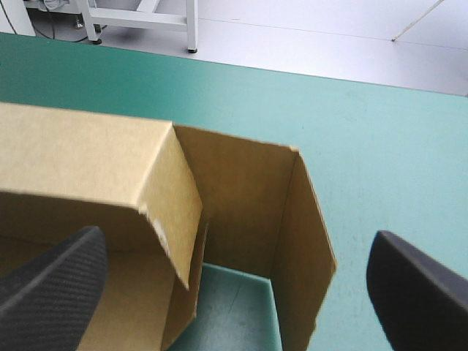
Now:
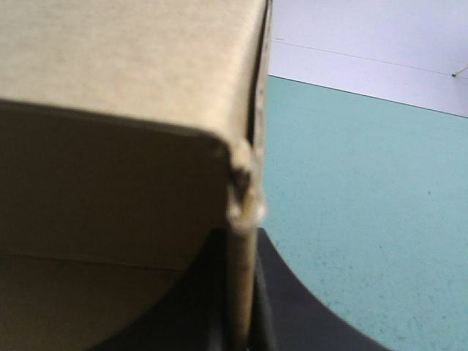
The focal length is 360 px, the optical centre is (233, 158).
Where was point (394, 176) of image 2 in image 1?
[288, 121]
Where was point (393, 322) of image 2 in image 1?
hidden
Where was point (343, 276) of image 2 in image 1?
hidden
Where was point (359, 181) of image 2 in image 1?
[265, 126]
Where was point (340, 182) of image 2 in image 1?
[253, 128]
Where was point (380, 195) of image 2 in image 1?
[277, 133]
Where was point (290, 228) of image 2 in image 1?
hidden
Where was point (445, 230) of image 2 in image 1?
[314, 149]
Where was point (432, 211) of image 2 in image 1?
[308, 139]
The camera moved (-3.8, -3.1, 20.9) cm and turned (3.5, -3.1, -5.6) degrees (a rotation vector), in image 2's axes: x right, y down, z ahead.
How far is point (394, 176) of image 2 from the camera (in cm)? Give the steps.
In image 1: (288, 121)
Lens distortion: small
Corrected for the turn = (288, 121) rotated by (-3.5, 3.1, 5.6) degrees = (310, 149)
Parallax in x = 310 - 394 = -84 px
Pixels from centre = 310 - 233 = 77 px
Depth = (focal length * move right - pixels from centre * move ahead) / parallax = (360 * (-3.8) - 77 * 20.9) / (-84) = (-1368 - 1609.3) / (-84) = -2977.3 / (-84) = 35.4 cm
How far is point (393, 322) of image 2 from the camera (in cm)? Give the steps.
In image 1: hidden, so can't triangulate
Estimated depth ~ 25.7 cm
